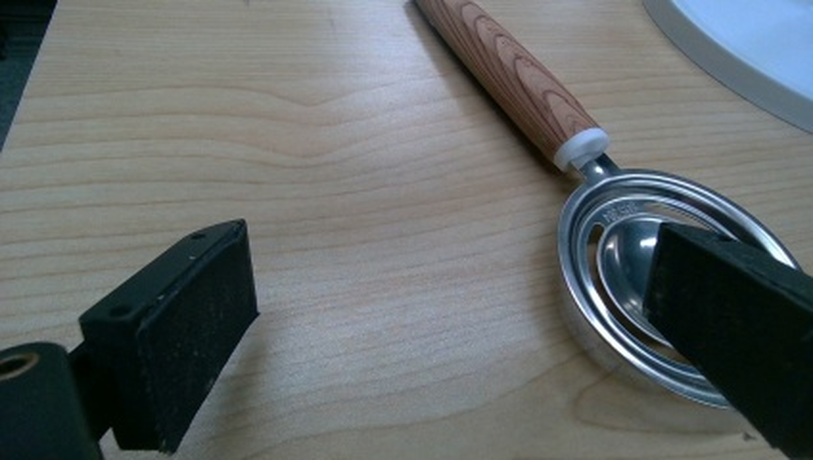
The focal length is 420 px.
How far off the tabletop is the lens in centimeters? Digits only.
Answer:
10.7
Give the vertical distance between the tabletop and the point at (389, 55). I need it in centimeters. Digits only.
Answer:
0.0
